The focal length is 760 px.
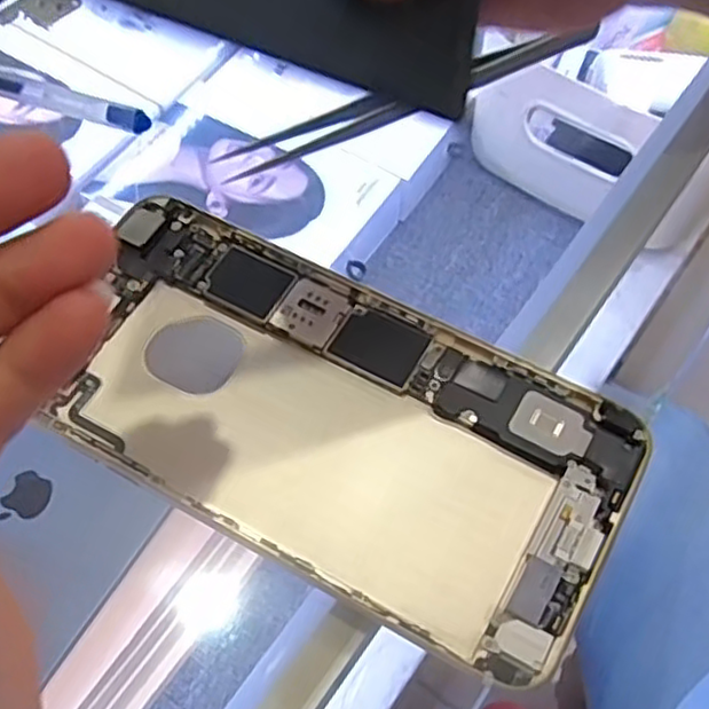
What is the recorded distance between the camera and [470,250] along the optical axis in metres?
0.576

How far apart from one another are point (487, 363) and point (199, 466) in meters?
0.079

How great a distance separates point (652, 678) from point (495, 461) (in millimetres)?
398

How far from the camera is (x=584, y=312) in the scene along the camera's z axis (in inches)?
8.97

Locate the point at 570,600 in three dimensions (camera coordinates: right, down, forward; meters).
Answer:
(0.049, 0.057, 0.167)

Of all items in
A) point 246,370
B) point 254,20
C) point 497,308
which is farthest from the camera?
point 497,308

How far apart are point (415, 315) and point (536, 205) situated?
424 mm

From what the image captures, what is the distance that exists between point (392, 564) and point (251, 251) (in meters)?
0.098

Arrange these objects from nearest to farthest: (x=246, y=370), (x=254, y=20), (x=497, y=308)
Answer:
1. (x=254, y=20)
2. (x=246, y=370)
3. (x=497, y=308)

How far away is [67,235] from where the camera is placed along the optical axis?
0.448 feet

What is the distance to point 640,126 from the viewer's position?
48.7cm

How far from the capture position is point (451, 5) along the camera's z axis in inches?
6.40

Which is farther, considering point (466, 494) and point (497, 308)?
point (497, 308)

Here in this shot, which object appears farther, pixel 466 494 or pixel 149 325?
pixel 149 325

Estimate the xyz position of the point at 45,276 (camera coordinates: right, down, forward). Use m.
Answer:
(-0.055, -0.013, 0.136)

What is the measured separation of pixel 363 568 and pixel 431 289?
0.397m

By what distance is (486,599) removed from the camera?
17.1cm

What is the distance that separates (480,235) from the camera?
23.00 inches

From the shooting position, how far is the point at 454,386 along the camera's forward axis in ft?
0.645

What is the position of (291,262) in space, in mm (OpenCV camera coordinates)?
(-18, -25, 217)

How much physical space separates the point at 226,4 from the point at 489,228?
461 millimetres

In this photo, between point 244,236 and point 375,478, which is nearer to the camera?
point 375,478

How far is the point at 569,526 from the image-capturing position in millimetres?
177
